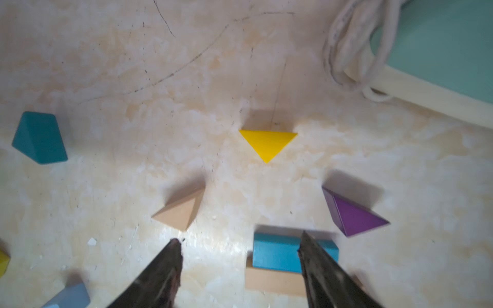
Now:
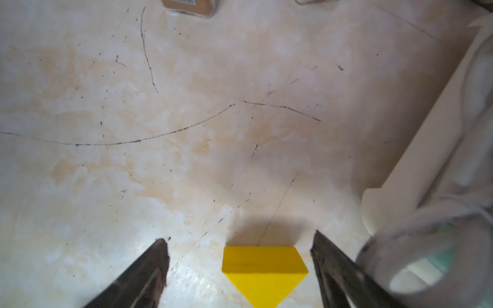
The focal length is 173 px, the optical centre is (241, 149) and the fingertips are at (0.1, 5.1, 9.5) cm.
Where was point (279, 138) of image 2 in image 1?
[266, 37]
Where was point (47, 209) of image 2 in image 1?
[129, 138]
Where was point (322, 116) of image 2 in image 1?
[294, 9]
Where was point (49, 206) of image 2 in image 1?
[130, 136]
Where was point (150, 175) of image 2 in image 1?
[185, 95]
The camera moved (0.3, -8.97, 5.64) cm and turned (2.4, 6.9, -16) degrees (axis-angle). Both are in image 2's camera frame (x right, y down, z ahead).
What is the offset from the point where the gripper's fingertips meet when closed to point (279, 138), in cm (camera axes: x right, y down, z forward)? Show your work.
In image 1: (266, 37)
Lens distortion: small, but non-square pixels can throw off triangulation
Depth by eye ≈ 14.3 cm
Right of the camera = (x - centre x) × depth / focal length = (279 - 241) × 14.3 / 173 = 3.1 cm
Down from the camera = (y - centre y) × depth / focal length = (138 - 149) × 14.3 / 173 = -0.9 cm
From the fingertips = (right, down, depth) - fingertips = (3.1, -0.9, 14.3) - (0.1, 5.1, 9.5) = (3.0, -6.0, 4.8) cm
Would the fingertips close on that exact spot? no
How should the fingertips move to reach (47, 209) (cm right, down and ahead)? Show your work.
In image 1: (129, 138)
Lens distortion: small
Without the rotation = (129, 138) rotated by (-2.4, -6.9, 16) degrees = (105, 108)
Disparity in y = 108 - 209 = -101 px
Pixels from centre = 108 - 149 = -41 px
Depth = (focal length × move down - pixels from centre × move ahead) / disparity = (173 × (-8.97) - (-41) × 5.64) / (-101) = (-1551.81 - (-231.24)) / (-101) = -1320.57 / (-101) = 13.1 cm
Right of the camera ≈ -14.7 cm
Down from the camera ≈ 4.3 cm
From the fingertips = (right, down, depth) - fingertips = (-14.7, 4.3, 13.1) - (0.1, 5.1, 9.5) = (-14.8, -0.8, 3.6) cm
Would the fingertips close on that exact spot? no
